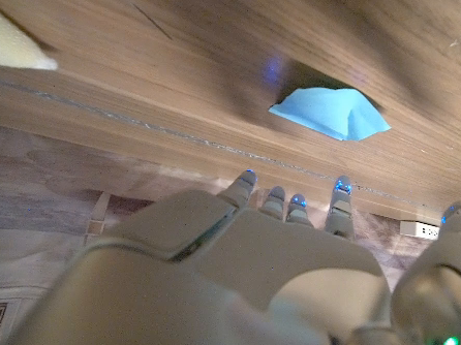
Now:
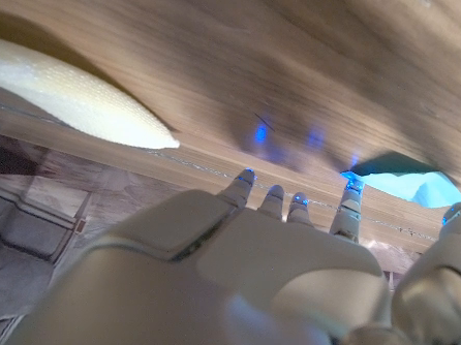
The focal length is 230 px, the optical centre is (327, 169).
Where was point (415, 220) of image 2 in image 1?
[358, 169]
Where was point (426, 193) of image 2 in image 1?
[354, 124]
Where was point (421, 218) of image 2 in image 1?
[363, 166]
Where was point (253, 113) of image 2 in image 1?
[133, 4]
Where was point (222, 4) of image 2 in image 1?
out of view
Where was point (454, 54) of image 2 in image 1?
out of view
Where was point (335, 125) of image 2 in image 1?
[235, 21]
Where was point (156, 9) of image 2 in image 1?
out of view
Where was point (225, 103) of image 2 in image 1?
out of view
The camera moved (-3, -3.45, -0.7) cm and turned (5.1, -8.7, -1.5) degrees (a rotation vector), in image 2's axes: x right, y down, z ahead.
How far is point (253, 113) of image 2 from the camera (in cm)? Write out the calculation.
Same point in image 1: (133, 4)
Lens distortion: small, but non-square pixels can throw off triangulation
Depth by eye ≈ 13.8 cm
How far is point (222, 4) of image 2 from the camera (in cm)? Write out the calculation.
Same point in image 1: out of view, so can't triangulate
Depth by eye ≈ 7.7 cm
